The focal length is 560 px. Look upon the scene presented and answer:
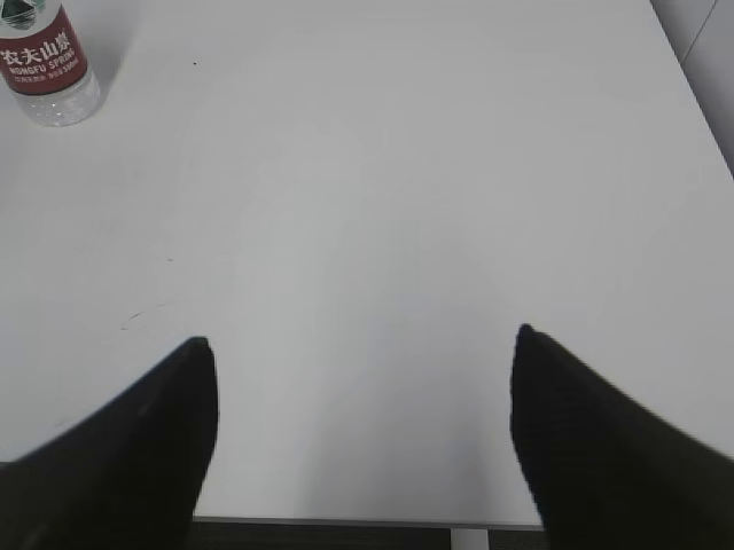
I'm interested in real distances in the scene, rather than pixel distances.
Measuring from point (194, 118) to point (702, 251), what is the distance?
39.9 cm

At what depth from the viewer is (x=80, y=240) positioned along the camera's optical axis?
15.47 inches

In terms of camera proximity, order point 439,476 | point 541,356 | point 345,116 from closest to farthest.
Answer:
point 541,356, point 439,476, point 345,116

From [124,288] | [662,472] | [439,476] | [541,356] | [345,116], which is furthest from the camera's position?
[345,116]

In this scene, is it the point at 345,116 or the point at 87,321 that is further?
the point at 345,116

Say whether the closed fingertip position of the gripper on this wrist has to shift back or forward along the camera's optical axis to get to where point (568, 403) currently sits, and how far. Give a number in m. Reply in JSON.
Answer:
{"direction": "back", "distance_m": 0.029}

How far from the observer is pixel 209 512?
0.985 feet

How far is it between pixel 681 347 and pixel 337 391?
0.219 meters

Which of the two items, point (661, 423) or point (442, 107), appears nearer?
point (661, 423)

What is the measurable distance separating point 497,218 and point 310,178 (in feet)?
0.471

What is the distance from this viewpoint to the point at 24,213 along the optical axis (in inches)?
15.91

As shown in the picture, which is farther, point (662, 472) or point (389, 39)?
point (389, 39)

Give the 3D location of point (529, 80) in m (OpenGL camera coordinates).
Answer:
(0.141, 0.152, -0.498)

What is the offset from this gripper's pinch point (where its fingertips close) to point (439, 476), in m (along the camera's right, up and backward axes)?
(0.040, -0.098, -0.192)

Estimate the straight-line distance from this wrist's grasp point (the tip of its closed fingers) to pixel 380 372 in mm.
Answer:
229

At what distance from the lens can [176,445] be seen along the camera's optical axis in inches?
3.82

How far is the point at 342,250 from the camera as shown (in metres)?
0.394

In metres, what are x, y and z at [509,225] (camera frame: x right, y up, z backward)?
(0.102, 0.021, -0.409)

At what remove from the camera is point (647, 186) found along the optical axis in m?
0.433

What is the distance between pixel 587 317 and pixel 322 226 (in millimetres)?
190

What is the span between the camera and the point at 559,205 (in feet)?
1.379

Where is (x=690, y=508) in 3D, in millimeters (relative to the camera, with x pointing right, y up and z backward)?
(36, -28, -63)

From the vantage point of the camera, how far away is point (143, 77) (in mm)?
490

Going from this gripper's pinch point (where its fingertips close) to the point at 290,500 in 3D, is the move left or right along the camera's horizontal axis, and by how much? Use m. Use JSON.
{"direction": "left", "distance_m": 0.041}

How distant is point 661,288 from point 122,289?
36.0cm

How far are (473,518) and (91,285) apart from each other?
0.276 m

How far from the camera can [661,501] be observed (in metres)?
0.066
